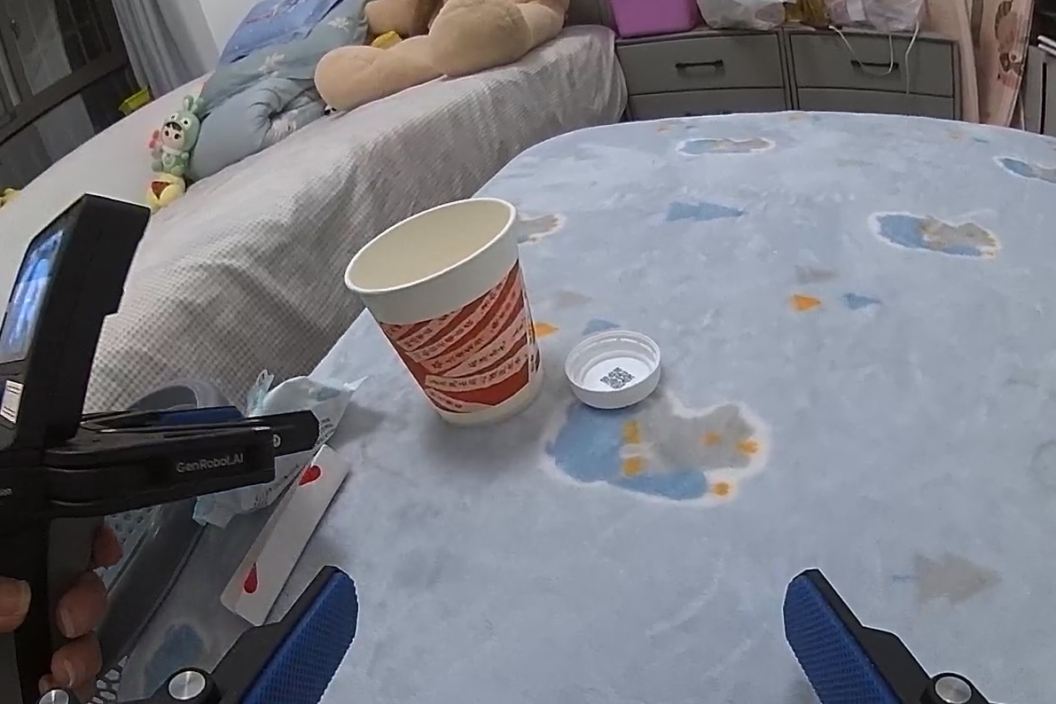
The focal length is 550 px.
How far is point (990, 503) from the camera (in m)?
0.144
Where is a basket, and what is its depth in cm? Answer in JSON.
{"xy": [647, 2], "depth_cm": 110.6}
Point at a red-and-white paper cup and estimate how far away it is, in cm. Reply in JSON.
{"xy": [440, 277], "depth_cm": 17.4}
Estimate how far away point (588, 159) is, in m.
0.469
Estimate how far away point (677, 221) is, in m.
0.334
